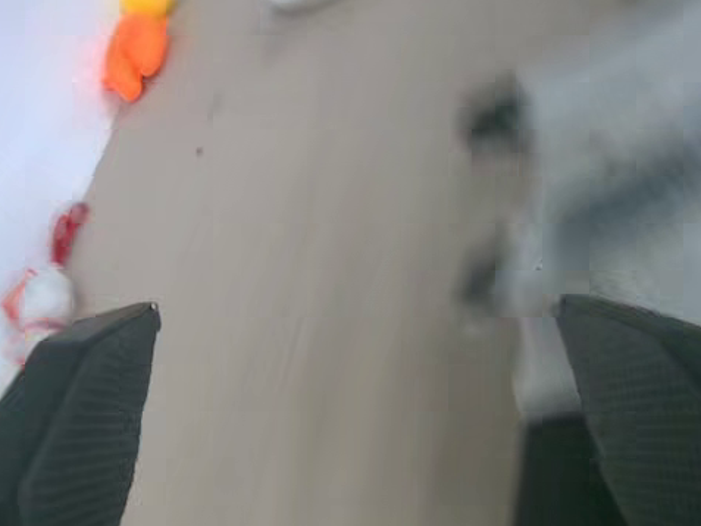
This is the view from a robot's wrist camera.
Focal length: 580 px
the spot at pixel (65, 451) range from camera: 0.062 m
range the spot at pixel (307, 326) to the spot at pixel (662, 465): 0.226 m
distance camera to the spot at pixel (675, 445): 0.073 m
distance from camera to the spot at pixel (603, 416): 0.090 m
camera range gap the spot at pixel (307, 326) over the spot at pixel (124, 423): 0.213 m
est. distance the spot at pixel (124, 423) to the spot at pixel (65, 451): 0.018 m
